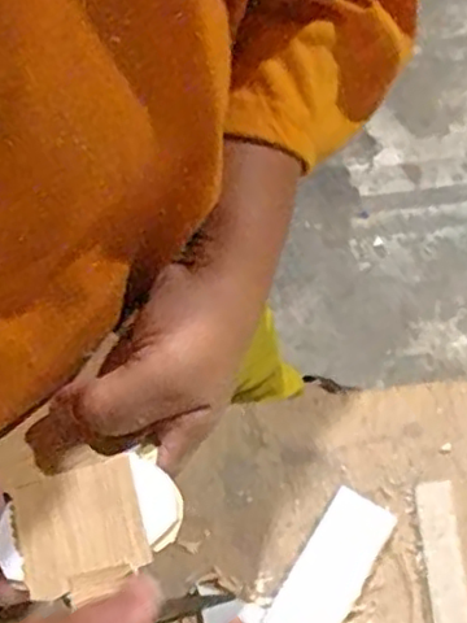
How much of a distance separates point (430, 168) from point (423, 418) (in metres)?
1.049

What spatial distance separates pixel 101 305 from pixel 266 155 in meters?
0.103

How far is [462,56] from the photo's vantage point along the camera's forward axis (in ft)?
4.859

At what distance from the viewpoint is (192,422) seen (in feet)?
1.024

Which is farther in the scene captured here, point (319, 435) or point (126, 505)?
point (319, 435)

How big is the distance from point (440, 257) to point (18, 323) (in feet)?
3.787

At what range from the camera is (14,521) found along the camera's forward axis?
0.304 m

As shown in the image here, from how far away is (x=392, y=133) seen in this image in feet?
4.684

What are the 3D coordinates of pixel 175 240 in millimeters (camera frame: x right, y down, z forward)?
(-23, -27, 314)

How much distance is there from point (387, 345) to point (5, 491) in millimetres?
1063

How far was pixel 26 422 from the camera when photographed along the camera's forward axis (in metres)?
0.320

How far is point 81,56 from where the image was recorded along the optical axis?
0.833 ft

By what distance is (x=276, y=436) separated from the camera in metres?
0.440

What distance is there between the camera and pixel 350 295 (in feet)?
4.396

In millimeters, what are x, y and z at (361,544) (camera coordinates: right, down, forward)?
(69, 126, 410)

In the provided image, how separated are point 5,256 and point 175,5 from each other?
0.102 metres

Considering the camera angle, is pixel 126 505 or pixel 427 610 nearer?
pixel 126 505

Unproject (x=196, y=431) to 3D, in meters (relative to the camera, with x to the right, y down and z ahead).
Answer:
(-0.015, 0.049, 0.313)

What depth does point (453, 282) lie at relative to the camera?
53.03 inches

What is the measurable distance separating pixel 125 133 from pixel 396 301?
1.104 metres

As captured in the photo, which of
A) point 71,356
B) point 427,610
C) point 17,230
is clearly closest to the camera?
point 17,230

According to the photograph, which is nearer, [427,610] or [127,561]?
[127,561]

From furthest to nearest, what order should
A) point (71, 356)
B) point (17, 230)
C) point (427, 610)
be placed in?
point (427, 610) > point (71, 356) > point (17, 230)
